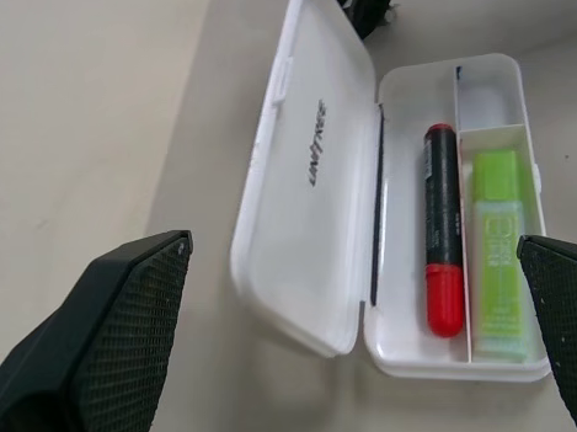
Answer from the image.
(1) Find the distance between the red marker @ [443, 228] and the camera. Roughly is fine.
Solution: 24 centimeters
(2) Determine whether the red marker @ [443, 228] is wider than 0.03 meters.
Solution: no
